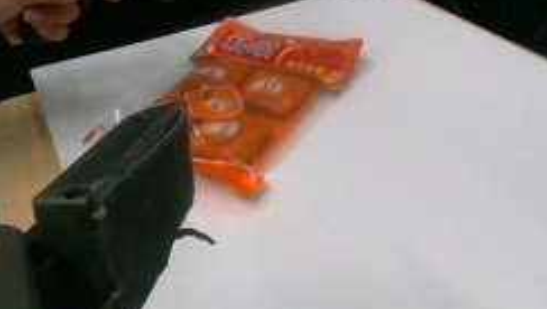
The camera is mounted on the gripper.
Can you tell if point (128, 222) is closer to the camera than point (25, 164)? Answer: yes
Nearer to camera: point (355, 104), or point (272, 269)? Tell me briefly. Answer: Should be point (272, 269).
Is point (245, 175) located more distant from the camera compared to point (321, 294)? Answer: yes
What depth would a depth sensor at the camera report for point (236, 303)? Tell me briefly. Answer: I'd say 326 millimeters.
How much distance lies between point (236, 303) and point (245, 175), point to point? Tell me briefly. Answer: 101 millimeters or so.
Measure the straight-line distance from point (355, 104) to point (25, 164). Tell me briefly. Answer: Around 309 millimeters.
